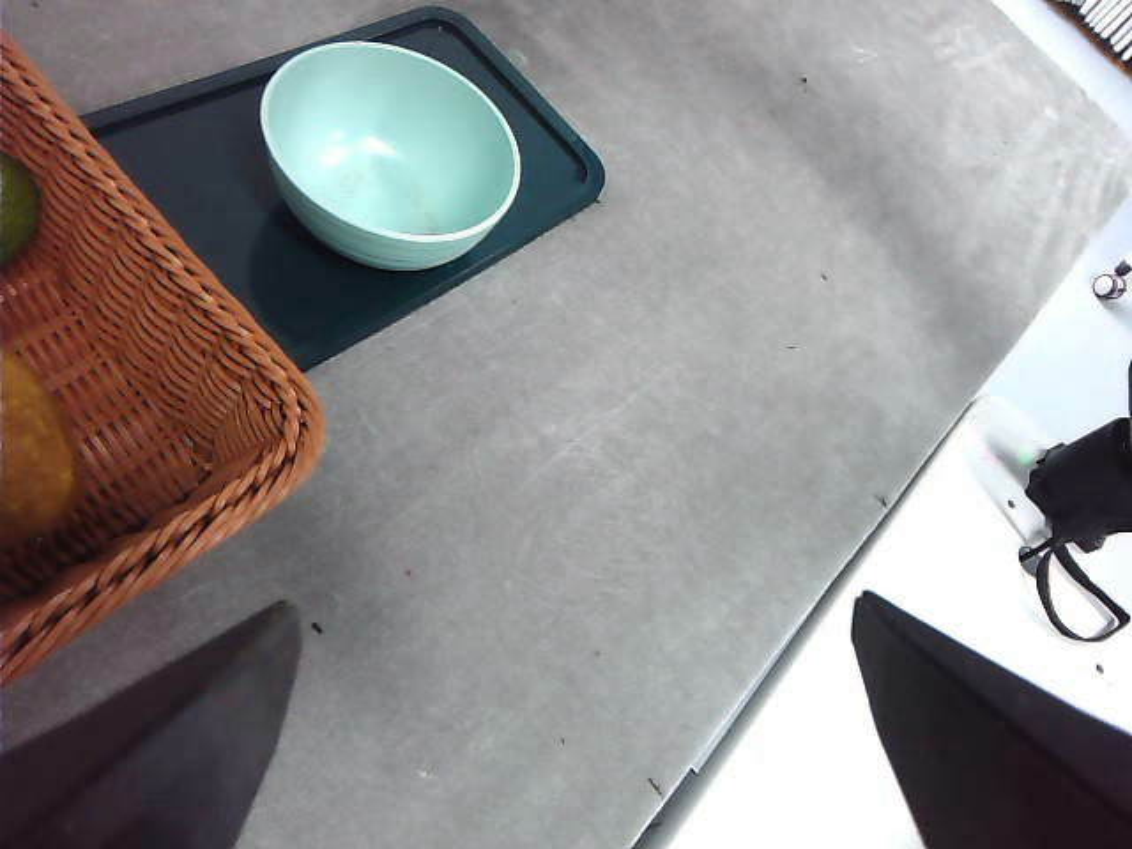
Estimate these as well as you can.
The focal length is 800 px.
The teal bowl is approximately twelve centimetres in width.
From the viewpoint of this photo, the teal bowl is forty-three centimetres away.
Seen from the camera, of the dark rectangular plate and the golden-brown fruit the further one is the dark rectangular plate.
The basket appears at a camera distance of thirty-three centimetres.
